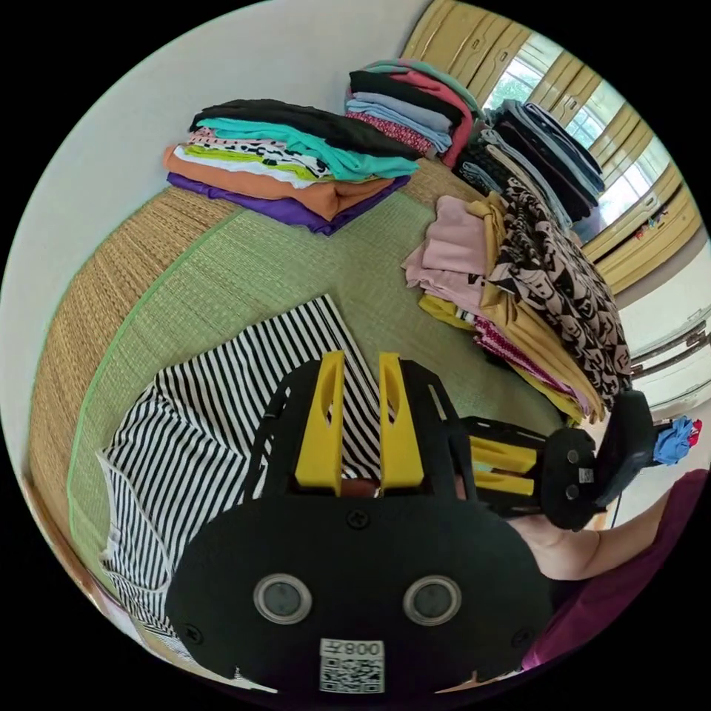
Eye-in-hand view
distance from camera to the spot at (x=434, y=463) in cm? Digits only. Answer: 6.6
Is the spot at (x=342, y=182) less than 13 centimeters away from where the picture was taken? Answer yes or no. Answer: no
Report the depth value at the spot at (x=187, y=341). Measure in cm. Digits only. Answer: 24.3
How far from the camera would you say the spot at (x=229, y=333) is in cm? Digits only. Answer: 26.4
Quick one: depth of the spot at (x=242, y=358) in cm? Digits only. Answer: 25.5
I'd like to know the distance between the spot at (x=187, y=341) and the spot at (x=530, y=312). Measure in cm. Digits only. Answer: 51.0
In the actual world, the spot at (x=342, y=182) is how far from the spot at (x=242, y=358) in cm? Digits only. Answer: 31.7
